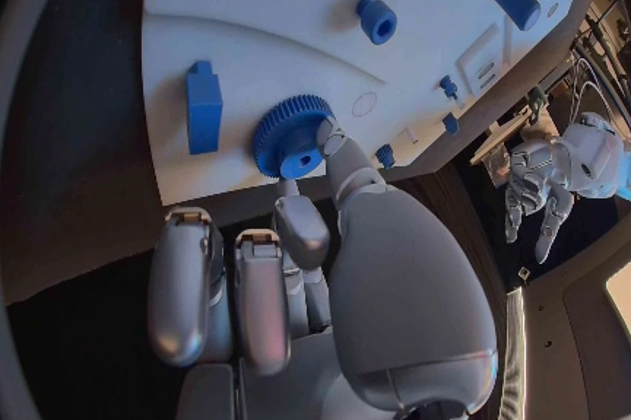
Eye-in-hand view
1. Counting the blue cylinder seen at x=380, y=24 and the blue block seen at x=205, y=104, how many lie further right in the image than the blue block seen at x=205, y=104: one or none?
one
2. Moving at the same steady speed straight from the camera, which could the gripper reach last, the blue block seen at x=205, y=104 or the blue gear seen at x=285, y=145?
the blue gear
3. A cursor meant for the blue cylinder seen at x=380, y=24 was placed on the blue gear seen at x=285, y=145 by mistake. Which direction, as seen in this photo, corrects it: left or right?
right
